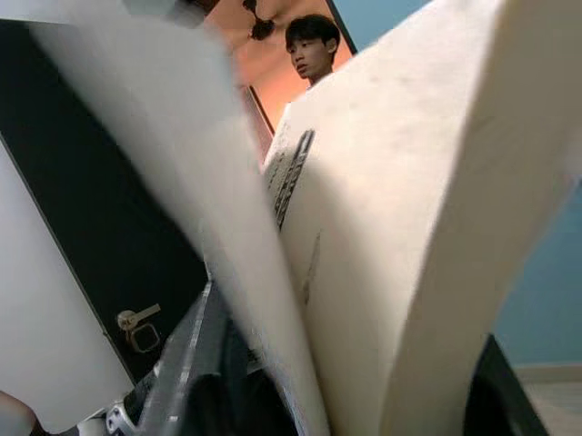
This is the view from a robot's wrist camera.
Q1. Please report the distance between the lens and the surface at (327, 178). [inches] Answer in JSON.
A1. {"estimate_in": 3.2}

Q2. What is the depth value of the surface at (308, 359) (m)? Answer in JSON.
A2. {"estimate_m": 0.066}

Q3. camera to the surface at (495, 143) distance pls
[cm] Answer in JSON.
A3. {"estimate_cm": 5.0}

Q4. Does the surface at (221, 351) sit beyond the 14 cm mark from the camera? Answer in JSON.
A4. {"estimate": false}

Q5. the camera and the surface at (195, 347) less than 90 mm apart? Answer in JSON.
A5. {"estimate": true}

